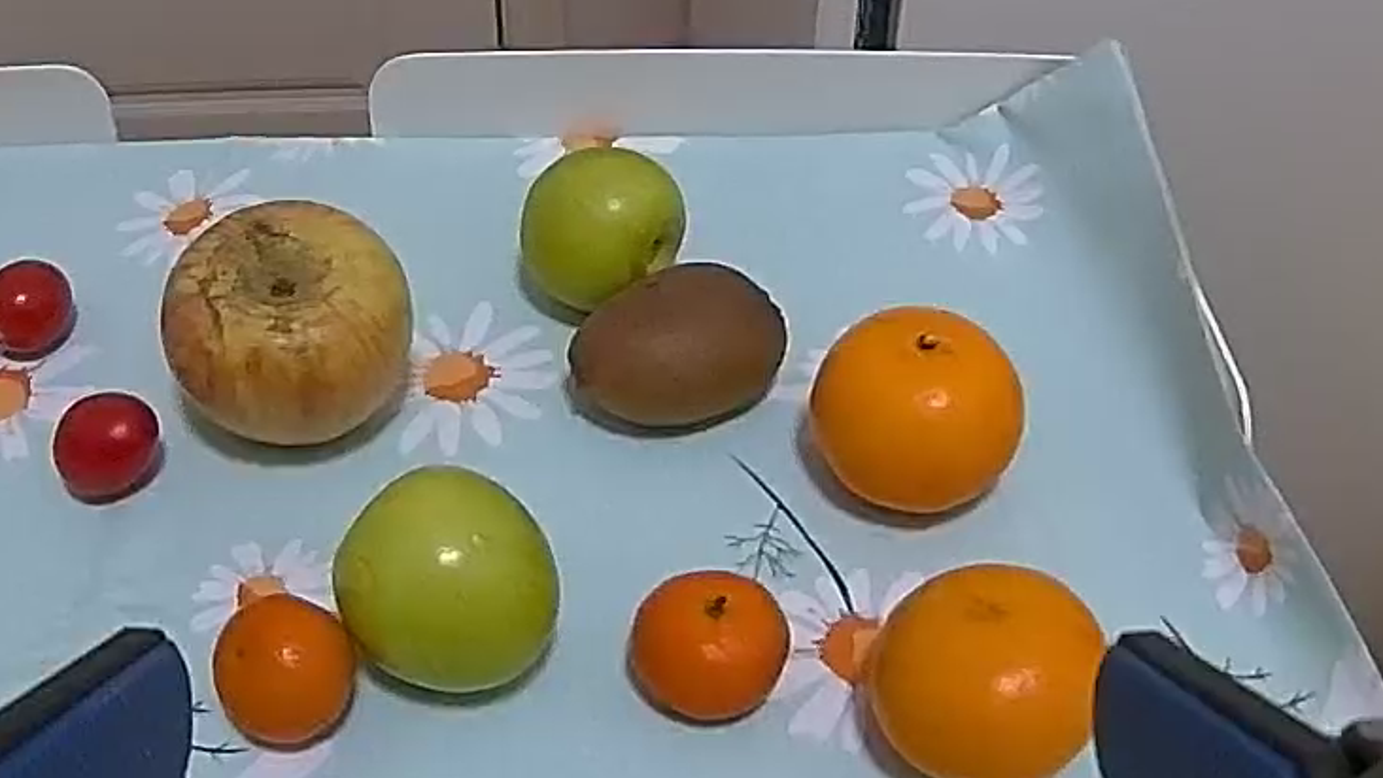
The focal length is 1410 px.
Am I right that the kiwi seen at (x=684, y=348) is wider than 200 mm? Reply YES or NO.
NO
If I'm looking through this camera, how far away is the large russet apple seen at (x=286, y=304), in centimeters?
39.4 cm
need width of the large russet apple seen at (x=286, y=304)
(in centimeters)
7.3 cm
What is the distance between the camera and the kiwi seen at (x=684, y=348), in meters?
0.417 m
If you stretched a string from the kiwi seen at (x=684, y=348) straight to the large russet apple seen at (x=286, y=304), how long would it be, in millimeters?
117 mm
